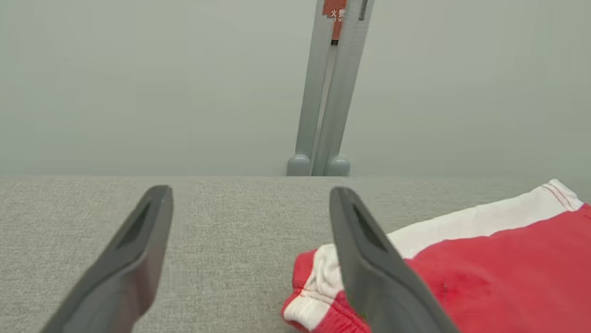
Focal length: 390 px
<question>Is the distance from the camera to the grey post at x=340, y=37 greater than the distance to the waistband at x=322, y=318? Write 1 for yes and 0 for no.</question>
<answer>1</answer>
